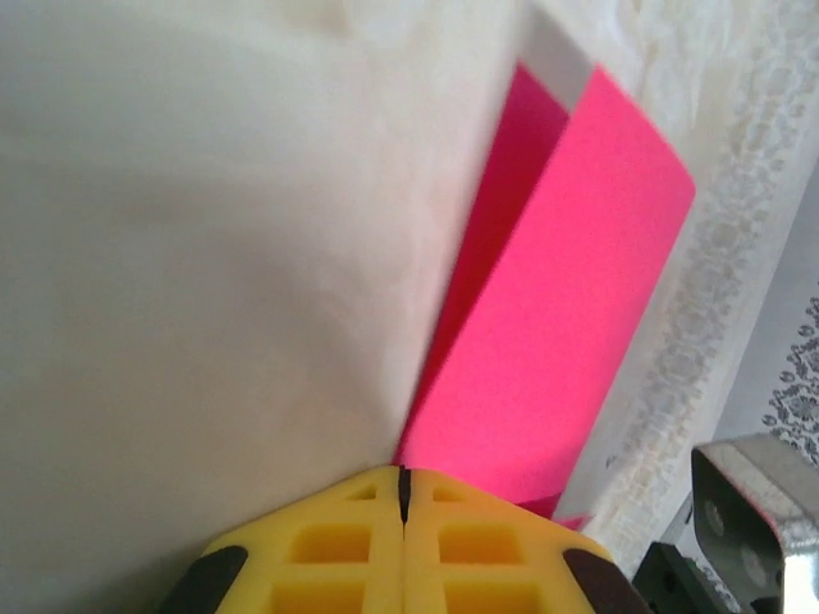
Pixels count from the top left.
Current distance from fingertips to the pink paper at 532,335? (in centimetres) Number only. 4.7
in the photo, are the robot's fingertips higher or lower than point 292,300 lower
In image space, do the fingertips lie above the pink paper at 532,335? no
